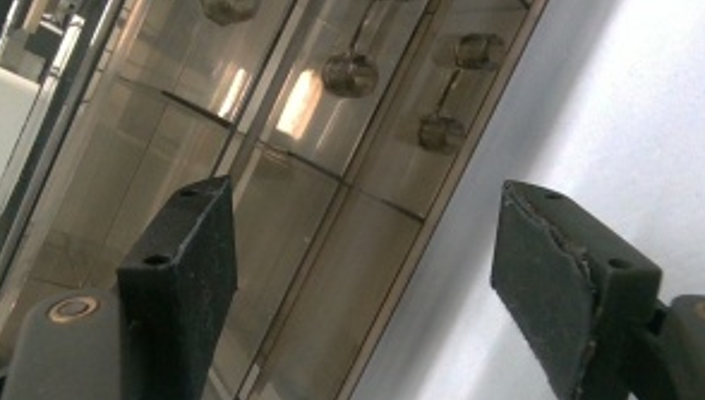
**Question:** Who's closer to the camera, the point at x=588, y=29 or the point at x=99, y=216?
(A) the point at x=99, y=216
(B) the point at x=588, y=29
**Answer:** A

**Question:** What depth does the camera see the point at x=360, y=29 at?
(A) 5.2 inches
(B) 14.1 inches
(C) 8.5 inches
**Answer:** A

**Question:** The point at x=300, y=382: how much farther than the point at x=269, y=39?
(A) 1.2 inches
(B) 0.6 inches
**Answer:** A

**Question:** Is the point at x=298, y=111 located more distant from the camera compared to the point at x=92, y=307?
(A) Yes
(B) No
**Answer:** A

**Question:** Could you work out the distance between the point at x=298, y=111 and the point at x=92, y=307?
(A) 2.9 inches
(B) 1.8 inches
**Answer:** A

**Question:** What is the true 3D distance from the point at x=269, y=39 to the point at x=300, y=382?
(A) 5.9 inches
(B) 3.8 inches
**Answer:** B

